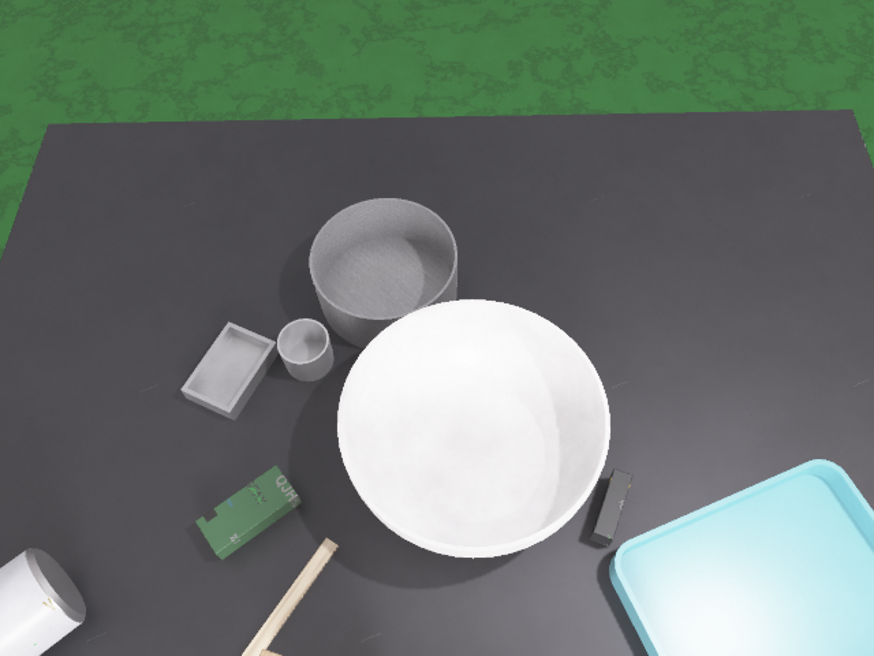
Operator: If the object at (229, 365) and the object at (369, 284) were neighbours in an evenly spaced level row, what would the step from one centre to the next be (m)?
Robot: 0.176m
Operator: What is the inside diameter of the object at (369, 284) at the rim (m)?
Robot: 0.138m
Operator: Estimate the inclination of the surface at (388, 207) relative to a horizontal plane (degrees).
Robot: 88 degrees
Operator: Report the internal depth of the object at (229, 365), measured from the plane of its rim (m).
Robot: 0.015m
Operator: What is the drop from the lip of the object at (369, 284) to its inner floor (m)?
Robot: 0.061m
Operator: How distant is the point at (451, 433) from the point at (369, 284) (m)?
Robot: 0.188m
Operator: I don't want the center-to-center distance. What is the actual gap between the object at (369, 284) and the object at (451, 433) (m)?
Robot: 0.014m
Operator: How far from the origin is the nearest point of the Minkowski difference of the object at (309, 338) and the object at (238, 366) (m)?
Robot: 0.008m
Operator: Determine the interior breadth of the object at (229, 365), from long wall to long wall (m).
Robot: 0.047m
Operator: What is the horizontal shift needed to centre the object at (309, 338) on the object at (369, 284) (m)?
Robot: 0.109m
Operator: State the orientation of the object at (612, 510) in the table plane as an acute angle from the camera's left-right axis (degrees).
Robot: 67 degrees
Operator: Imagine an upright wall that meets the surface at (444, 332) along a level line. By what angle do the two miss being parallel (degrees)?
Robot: 20 degrees
